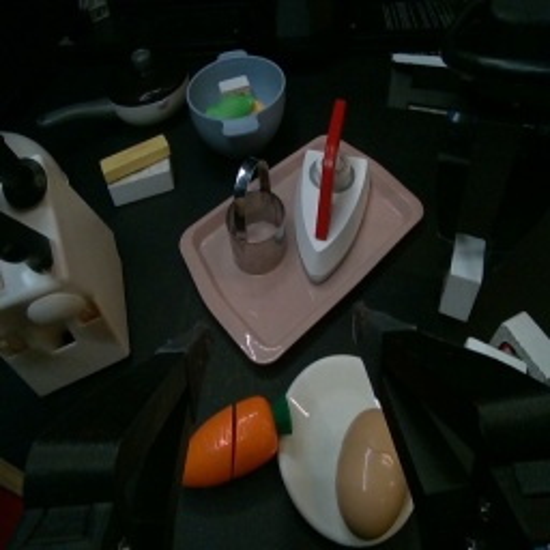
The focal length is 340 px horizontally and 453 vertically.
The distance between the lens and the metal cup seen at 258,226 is 34.8 centimeters.
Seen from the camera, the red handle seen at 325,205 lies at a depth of 30.4 centimeters.
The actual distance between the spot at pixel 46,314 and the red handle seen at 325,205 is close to 22.6 centimeters.
